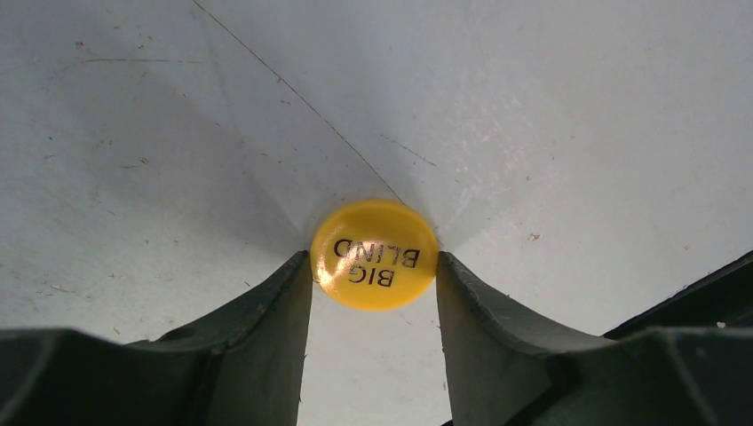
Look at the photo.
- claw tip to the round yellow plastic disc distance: 0.8 centimeters
